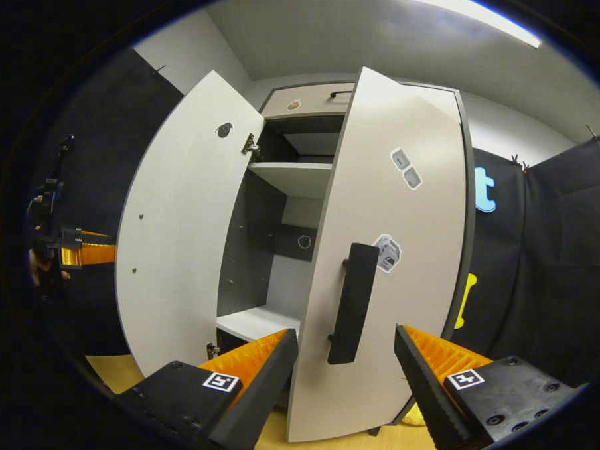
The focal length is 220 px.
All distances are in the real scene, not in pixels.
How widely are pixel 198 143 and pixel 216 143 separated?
0.048 meters

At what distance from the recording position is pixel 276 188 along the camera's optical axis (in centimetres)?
67.4

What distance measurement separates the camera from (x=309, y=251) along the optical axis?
68.4cm

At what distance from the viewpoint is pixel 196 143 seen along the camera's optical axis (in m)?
0.354

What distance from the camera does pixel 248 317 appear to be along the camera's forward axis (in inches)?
21.31

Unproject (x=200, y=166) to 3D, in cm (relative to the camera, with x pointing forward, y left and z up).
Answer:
(38.0, 20.5, 13.1)

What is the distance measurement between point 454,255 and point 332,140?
500 millimetres

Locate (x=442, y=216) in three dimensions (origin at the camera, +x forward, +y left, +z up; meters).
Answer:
(0.265, -0.211, 0.017)

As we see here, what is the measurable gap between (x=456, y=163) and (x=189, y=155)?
1.613 feet

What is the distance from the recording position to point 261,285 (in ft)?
2.197

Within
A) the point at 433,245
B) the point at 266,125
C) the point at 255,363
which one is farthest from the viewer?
the point at 266,125

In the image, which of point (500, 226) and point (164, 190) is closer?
point (164, 190)

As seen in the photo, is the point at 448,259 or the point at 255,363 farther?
the point at 448,259

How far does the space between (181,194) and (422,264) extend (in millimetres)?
424

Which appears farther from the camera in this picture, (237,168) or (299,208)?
(299,208)

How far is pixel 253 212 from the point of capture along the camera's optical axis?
590 millimetres

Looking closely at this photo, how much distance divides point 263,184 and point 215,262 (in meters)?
0.284

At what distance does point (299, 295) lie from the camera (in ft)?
2.206

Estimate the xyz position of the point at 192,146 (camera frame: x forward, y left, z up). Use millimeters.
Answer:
(348, 214, 170)

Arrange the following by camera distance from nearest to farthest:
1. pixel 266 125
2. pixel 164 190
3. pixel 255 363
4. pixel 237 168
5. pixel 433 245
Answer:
pixel 255 363, pixel 433 245, pixel 164 190, pixel 237 168, pixel 266 125

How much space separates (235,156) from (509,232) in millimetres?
1191

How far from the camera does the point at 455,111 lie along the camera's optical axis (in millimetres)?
323

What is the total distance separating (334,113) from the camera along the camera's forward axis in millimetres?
445
